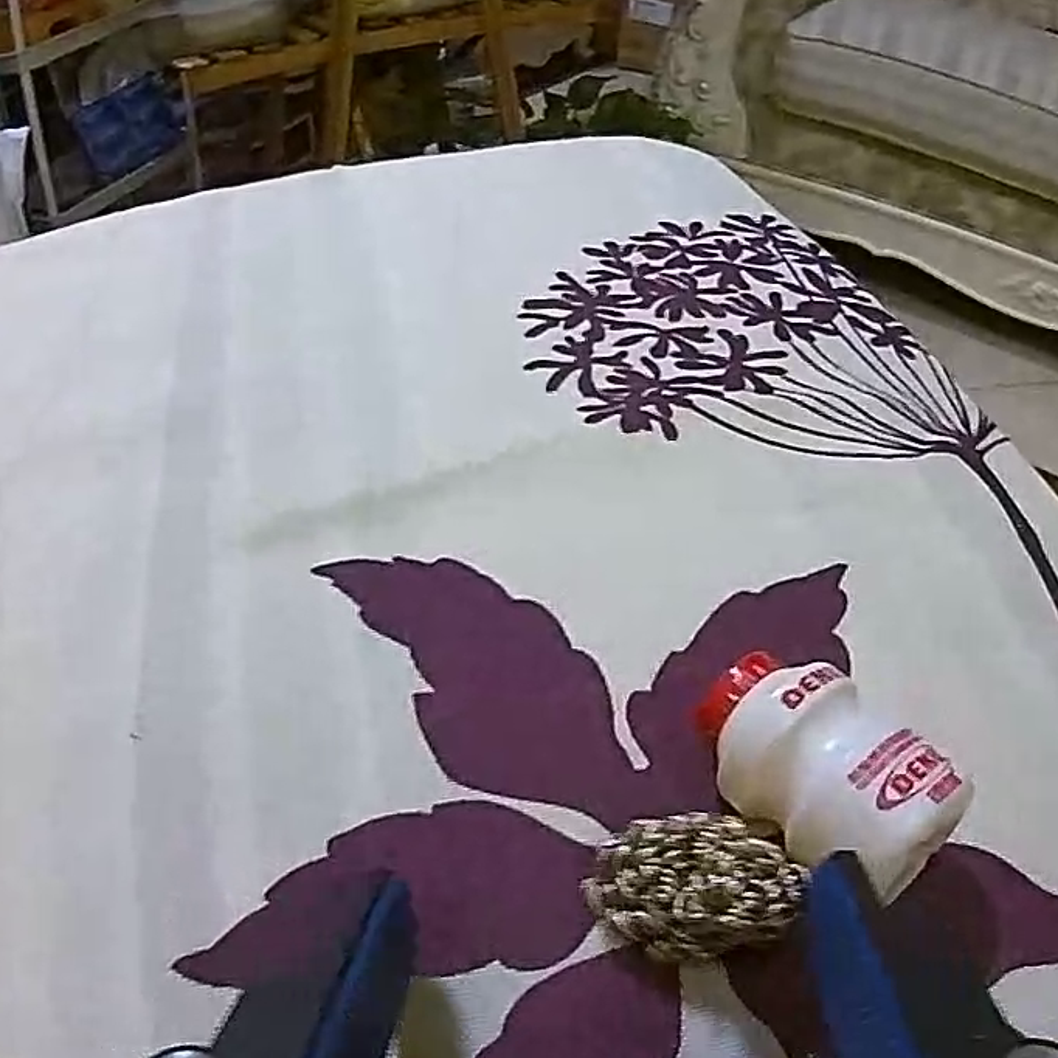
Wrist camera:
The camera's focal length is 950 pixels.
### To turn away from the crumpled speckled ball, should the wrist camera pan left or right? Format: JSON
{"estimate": "left"}

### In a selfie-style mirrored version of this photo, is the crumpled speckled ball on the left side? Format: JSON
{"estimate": "yes"}

